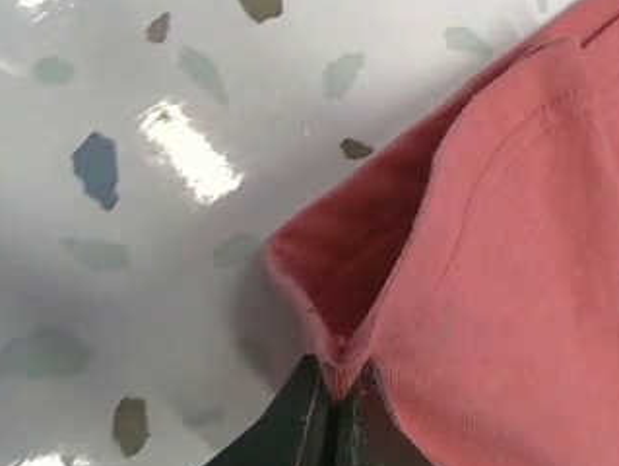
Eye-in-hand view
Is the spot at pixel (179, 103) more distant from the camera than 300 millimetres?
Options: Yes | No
No
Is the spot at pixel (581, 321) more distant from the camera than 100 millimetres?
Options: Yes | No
Yes
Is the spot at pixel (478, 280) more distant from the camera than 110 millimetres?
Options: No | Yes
Yes
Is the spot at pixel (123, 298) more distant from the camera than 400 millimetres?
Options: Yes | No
No
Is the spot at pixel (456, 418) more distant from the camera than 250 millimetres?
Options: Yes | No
No
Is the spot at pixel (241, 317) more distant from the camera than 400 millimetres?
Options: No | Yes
No
